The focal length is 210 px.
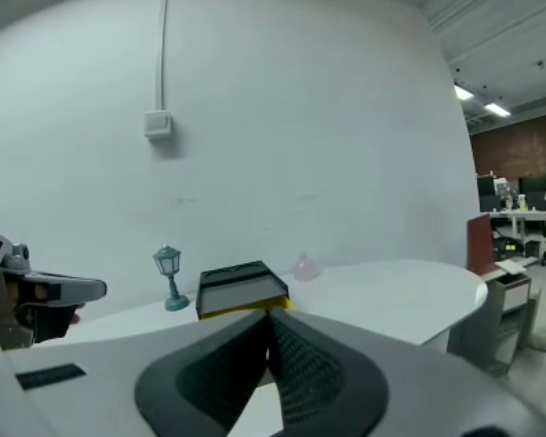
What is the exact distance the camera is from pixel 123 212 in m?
0.609

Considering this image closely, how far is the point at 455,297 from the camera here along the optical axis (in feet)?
1.210

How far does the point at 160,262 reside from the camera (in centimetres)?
54.1

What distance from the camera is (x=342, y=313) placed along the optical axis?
0.436 m

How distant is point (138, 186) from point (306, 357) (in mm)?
735

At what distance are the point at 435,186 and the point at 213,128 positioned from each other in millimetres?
1205

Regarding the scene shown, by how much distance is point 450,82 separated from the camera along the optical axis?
3.660ft

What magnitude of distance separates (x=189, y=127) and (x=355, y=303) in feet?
2.440

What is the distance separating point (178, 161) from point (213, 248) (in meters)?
0.320

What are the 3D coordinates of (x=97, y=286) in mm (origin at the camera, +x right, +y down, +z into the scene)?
(-202, 81, 194)

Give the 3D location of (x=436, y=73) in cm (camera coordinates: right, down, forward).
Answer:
(118.3, -102.8, 106.2)

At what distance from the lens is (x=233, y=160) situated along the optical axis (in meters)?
0.706

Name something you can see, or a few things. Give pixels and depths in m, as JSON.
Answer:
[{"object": "box", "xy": [239, 288], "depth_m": 0.526}]

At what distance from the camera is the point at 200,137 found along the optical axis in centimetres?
67.1

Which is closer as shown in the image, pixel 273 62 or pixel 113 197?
pixel 113 197

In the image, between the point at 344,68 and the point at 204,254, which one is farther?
the point at 344,68

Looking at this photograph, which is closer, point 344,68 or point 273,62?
point 273,62

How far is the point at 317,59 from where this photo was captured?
0.792m
